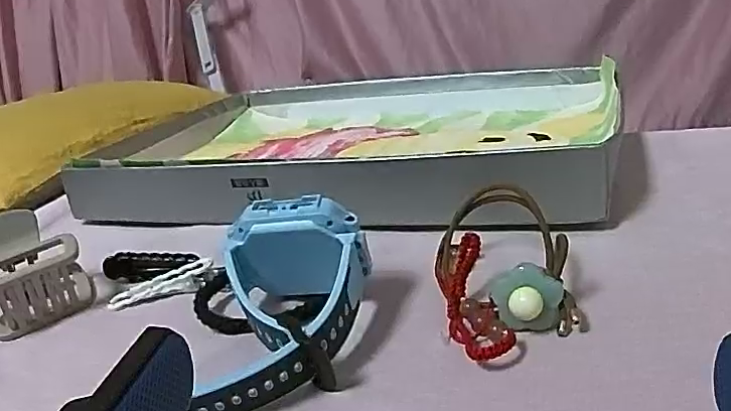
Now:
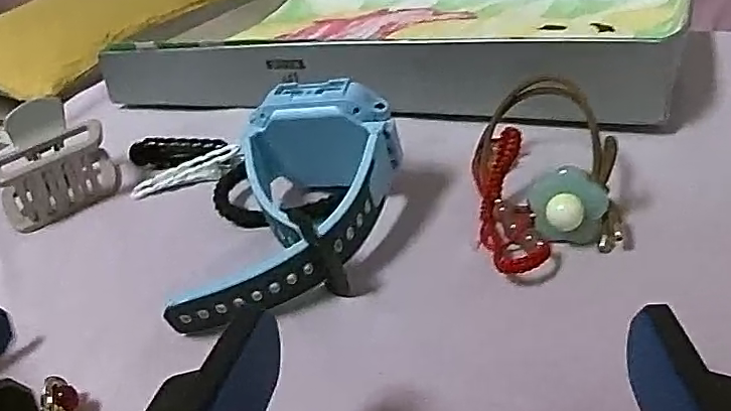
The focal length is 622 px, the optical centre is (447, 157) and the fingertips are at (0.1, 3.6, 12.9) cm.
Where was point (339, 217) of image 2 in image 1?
[324, 319]
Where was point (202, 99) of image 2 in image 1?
[167, 215]
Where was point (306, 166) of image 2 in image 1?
[283, 276]
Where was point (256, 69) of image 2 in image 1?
[220, 187]
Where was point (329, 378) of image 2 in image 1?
out of view
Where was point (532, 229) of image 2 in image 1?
[496, 321]
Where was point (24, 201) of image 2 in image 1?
[4, 310]
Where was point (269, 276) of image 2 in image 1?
[262, 375]
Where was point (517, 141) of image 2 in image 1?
[476, 244]
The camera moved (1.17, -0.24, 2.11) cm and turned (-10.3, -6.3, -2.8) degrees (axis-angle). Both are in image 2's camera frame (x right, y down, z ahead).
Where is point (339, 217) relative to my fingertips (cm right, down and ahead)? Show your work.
Same point in image 1: (324, 319)
Lens distortion: too large to triangulate
Estimated depth ≈ 17.8 cm
Right of the camera = (x - centre x) · depth / focal length = (339 - 447) · 17.8 / 622 = -3.1 cm
Down from the camera = (y - centre y) · depth / focal length = (217 - 157) · 17.8 / 622 = 1.7 cm
From the fingertips = (right, down, depth) - fingertips = (-3.1, 1.7, 17.8) - (0.1, 3.6, 12.9) = (-3.2, -1.9, 4.9) cm
If I closed now, would that point be between the fingertips? no
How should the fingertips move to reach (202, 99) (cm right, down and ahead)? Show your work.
Same point in image 1: (167, 215)
Lens distortion: too large to triangulate
Estimated depth ≈ 32.0 cm
Right of the camera ≈ -13.4 cm
Down from the camera ≈ -3.2 cm
From the fingertips = (right, down, depth) - fingertips = (-13.4, -3.2, 32.0) - (0.1, 3.6, 12.9) = (-13.5, -6.8, 19.1) cm
If I closed now, would that point be between the fingertips? no
